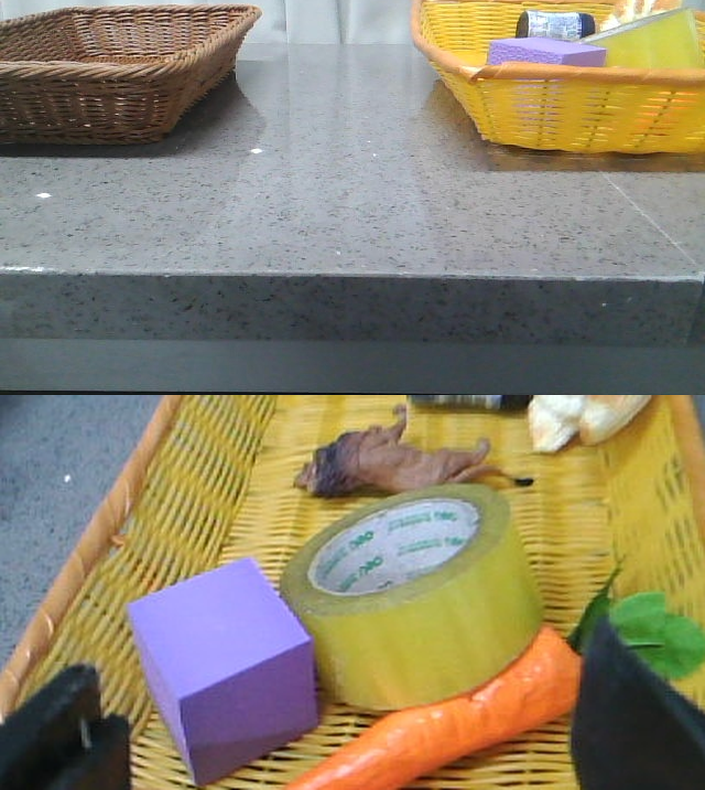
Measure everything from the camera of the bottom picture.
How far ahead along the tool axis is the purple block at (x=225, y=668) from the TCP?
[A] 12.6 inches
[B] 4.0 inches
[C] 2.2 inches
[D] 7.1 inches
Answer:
D
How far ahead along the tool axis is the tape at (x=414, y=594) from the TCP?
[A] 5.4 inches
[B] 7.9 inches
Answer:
B
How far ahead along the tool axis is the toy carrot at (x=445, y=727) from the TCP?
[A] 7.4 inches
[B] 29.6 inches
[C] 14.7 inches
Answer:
A
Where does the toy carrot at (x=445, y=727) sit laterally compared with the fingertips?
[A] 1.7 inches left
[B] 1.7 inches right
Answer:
B
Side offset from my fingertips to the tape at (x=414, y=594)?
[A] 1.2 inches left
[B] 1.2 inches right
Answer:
B
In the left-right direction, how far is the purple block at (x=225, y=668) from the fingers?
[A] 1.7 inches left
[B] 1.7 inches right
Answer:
A
